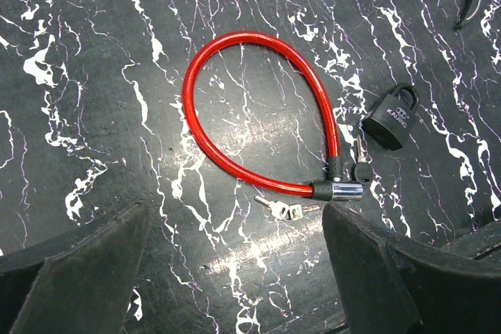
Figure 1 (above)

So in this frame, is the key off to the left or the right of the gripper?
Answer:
right
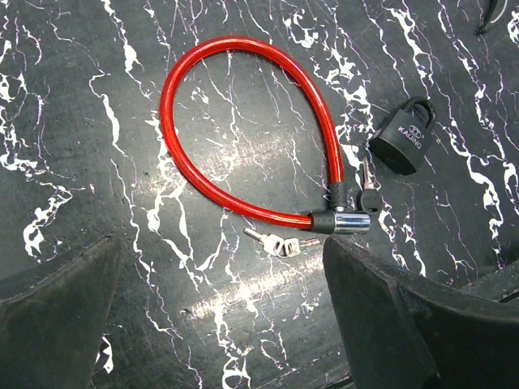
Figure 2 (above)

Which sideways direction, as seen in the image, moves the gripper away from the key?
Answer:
left
